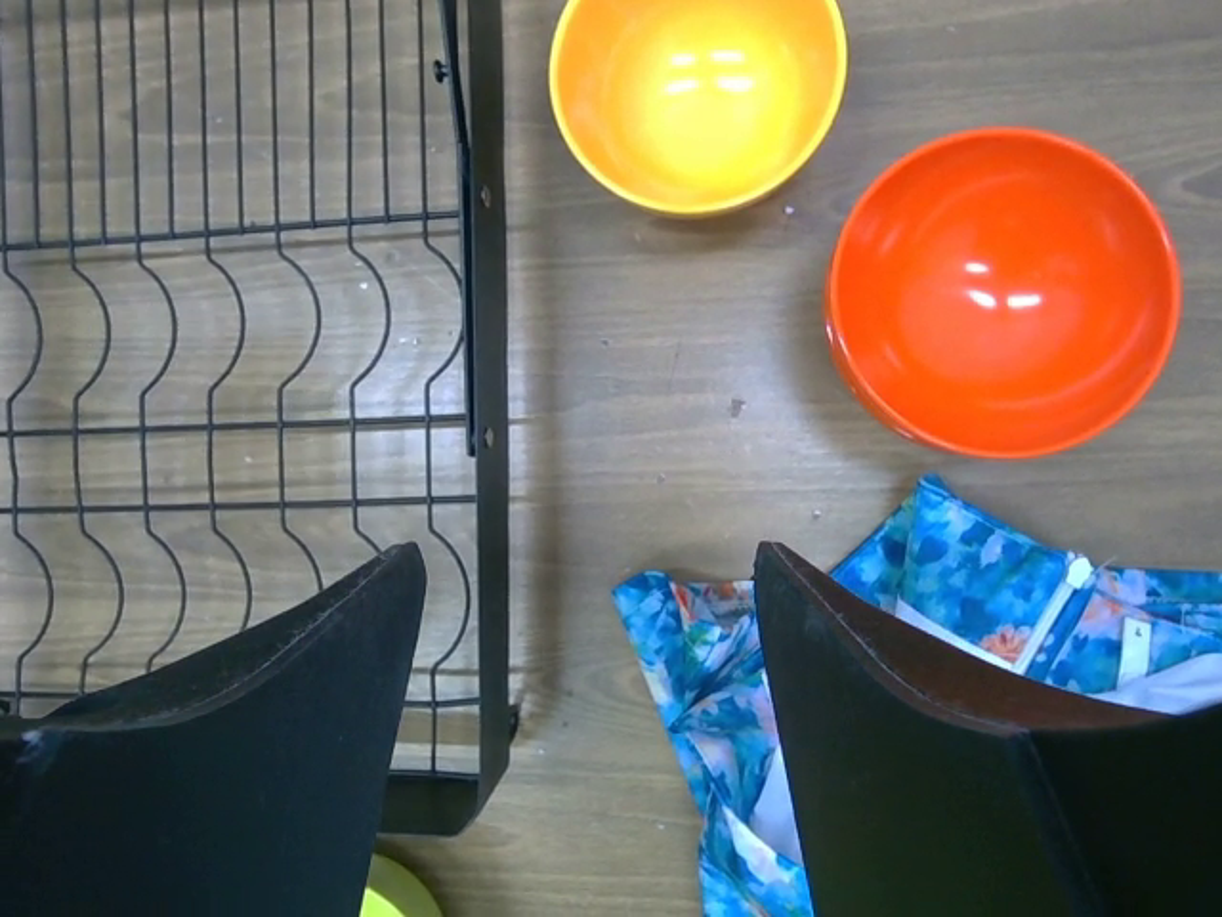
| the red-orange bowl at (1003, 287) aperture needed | 114 millimeters. |
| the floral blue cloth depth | 283 millimeters. |
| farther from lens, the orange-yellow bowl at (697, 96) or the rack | The rack. |
